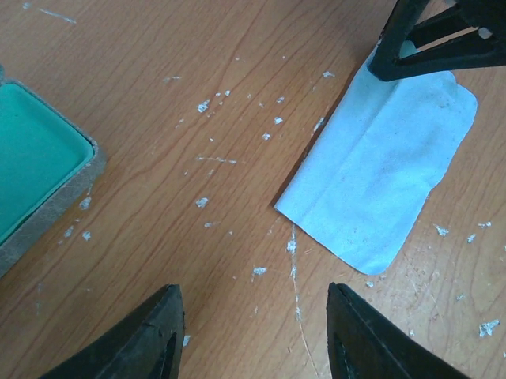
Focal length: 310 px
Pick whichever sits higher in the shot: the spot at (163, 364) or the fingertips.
The fingertips.
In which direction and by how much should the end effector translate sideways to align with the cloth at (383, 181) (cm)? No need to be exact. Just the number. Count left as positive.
-7
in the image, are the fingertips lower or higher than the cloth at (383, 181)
Lower.
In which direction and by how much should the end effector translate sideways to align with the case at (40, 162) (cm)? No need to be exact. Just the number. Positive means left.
11
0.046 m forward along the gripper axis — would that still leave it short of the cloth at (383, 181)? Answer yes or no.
Yes.
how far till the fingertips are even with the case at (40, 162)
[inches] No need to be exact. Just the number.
3
